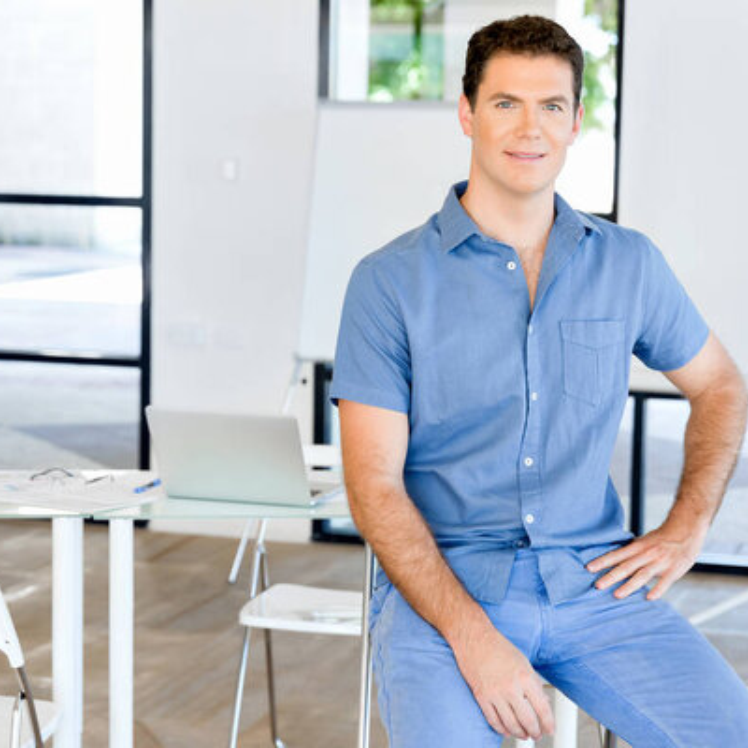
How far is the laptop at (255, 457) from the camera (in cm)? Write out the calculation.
Endpoints: (152, 464), (338, 475)
Real span ≈ 34.7 cm
Span in the image = √((338 − 152)² + (475 − 464)²) = 186 px
Focal length ≈ 1530 px
Distance from the camera = focal length × real span ÷ span in the image = 1530 × 34.7 ÷ 186 = 285.4 cm
